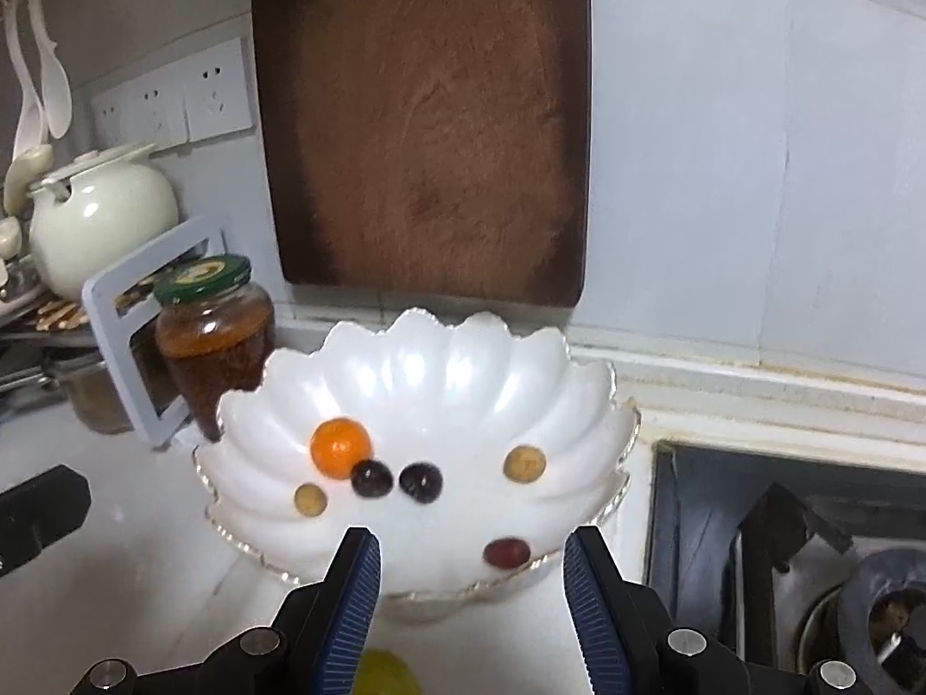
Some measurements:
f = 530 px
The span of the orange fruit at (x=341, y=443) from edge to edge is four centimetres.
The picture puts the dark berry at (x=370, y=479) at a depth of thirty-five centimetres.
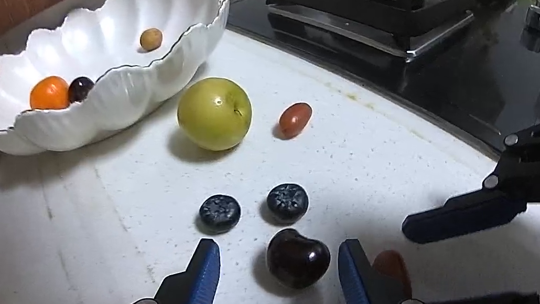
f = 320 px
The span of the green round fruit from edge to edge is five centimetres.
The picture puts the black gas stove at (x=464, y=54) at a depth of twenty-eight centimetres.
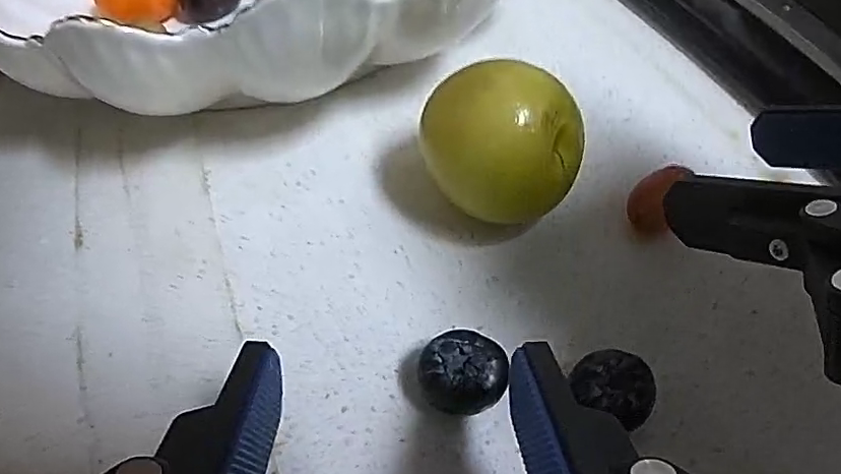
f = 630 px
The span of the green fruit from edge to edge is five centimetres.
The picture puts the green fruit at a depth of sixteen centimetres.
